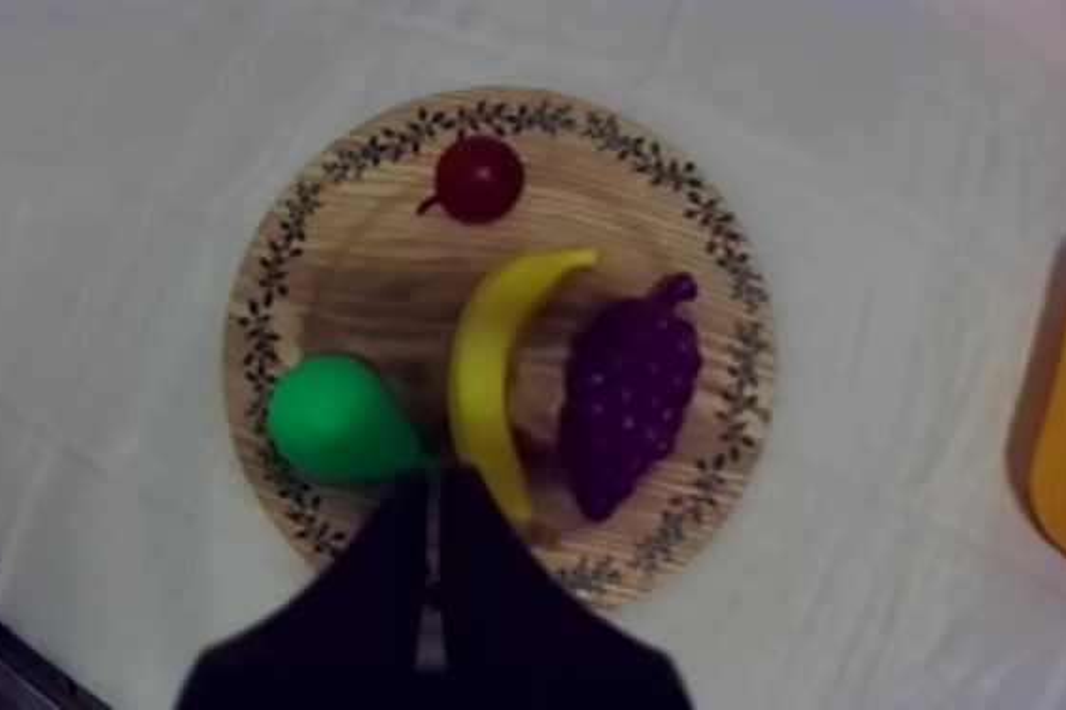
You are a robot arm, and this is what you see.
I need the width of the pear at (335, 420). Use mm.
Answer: Approximately 63 mm.
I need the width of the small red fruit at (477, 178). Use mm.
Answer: Approximately 48 mm.
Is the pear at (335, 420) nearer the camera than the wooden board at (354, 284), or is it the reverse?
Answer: Closer: the pear
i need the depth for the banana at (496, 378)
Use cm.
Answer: Estimated at 36.4 cm.
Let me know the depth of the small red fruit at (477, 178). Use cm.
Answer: Approximately 37.2 cm.
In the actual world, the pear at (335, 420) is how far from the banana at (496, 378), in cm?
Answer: Somewhere around 8.1 cm.
